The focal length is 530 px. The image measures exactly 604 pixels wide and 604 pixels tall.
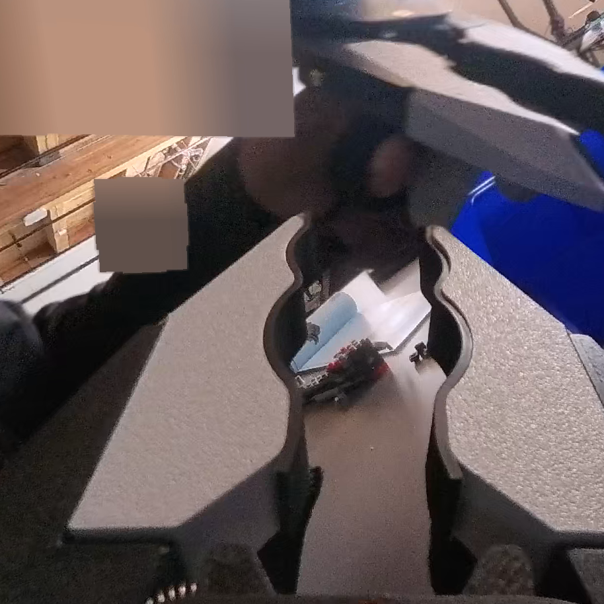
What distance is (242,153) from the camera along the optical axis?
25.7 centimetres

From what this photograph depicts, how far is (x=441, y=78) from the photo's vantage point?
159 millimetres

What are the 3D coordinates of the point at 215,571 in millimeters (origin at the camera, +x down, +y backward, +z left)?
(29, -62, 9)

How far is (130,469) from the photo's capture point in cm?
7.5

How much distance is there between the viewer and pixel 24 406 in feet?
1.15

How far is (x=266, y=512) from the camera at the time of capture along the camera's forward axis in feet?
0.24

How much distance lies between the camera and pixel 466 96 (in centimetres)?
15.1

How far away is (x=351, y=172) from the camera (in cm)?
20.0

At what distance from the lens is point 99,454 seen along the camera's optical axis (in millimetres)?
77

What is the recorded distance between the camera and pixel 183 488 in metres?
0.07
